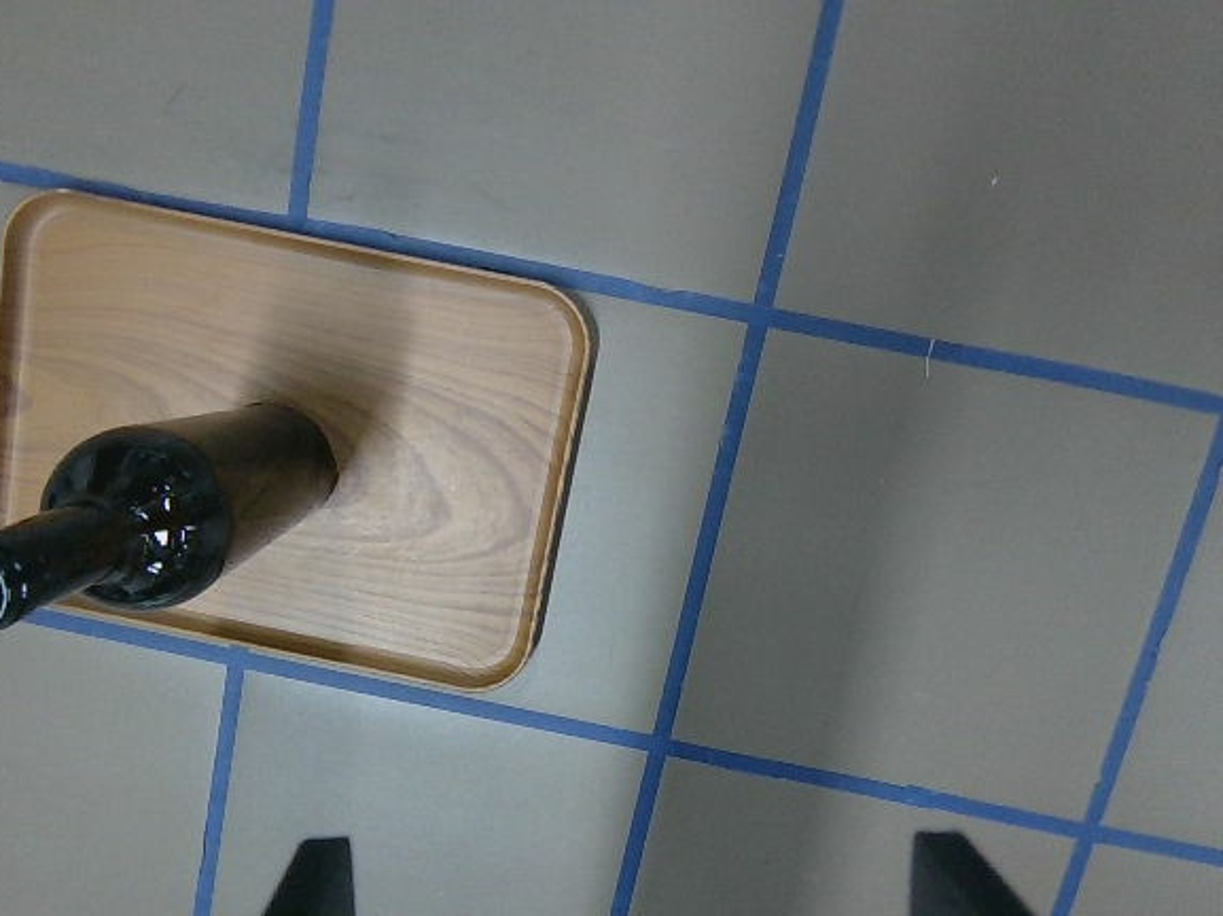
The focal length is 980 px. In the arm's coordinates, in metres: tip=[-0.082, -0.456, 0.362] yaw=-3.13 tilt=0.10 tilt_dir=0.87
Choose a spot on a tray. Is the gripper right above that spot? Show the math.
Tray: pixel (444, 376)
Spot straight below the gripper: (621, 493)
Error right in the image ≈ -0.093 m
Error up in the image ≈ 0.062 m
Image right, in the arm's axes = (cos(yaw), sin(yaw)) = (cos(-3.13), sin(-3.13)) = (-1.000, -0.012)
Image up, in the arm's axes = (-sin(yaw), cos(yaw)) = (0.012, -1.000)
Move = error right × image right + error up × image up = -0.093 × (-1.000, -0.012) + 0.062 × (0.012, -1.000) = (0.094, -0.061) m
Target = tip + move = (-0.082, -0.456) + (0.094, -0.061) = (0.012, -0.517) m
Distance to move = √(0.094² + (-0.061)²) = 0.112 m
Lined up (within 0.02 m)? 0.112 ≥ 0.02, so no
